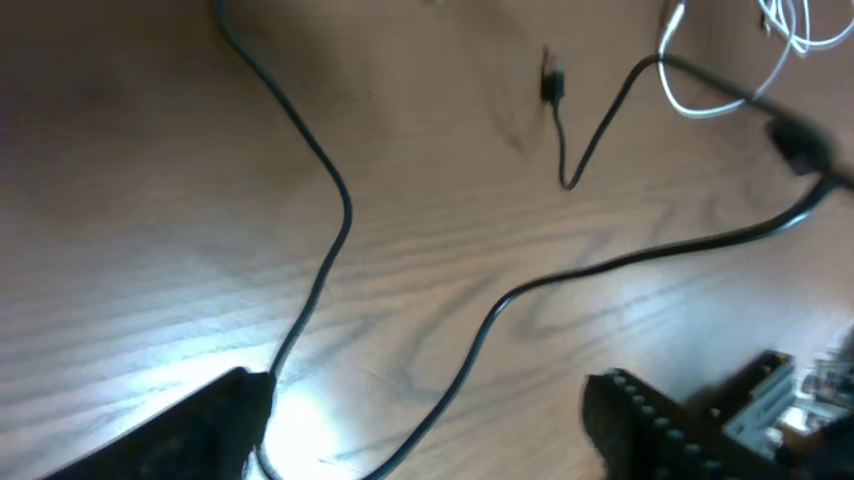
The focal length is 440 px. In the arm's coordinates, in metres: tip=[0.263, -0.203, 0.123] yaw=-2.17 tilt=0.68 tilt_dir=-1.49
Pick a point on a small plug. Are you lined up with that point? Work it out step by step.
Small plug: pixel (553, 71)
Going straight down, the gripper lands at: (280, 298)
Offset right in the image ≈ 0.174 m
Offset up in the image ≈ 0.138 m
Image right, in the arm's axes = (cos(yaw), sin(yaw)) = (cos(-2.17), sin(-2.17)) = (-0.564, -0.826)
Image up, in the arm's axes = (-sin(yaw), cos(yaw)) = (0.826, -0.564)
Move = offset right · image right + offset up · image up = 0.174 · (-0.564, -0.826) + 0.138 · (0.826, -0.564) = (0.016, -0.222) m
Goal = tip + move = (0.263, -0.203) + (0.016, -0.222) = (0.279, -0.425) m
Distance to move = √(0.016² + (-0.222)²) = 0.223 m
Lined up (within 0.02 m)? 0.223 ≥ 0.02, so no
